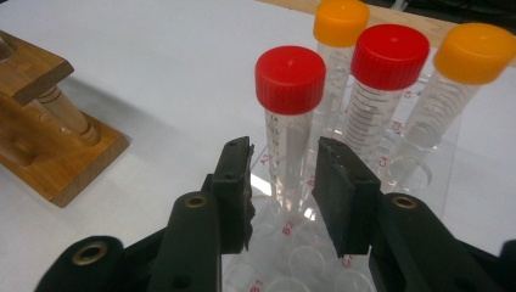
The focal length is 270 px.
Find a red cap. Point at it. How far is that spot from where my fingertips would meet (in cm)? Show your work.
Where the fingertips would meet: pixel (278, 161), depth: about 11.2 cm
Red cap: pixel (291, 68), depth: about 7.4 cm
Forward = object depth - fingertip depth = 7.4 - 11.2 = -3.8 cm
Right of the fingertips: about 0.1 cm
Down from the fingertips: about -2.8 cm
Straight-line distance = sqrt(forward^2 + right^2 + down^2) = sqrt((-3.8)^2 + 0.1^2 + (-2.8)^2) = 4.7 cm
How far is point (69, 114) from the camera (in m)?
0.18
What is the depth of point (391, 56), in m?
0.07
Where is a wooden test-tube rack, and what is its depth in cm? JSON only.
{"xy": [60, 146], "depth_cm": 20.8}
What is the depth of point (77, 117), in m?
0.19
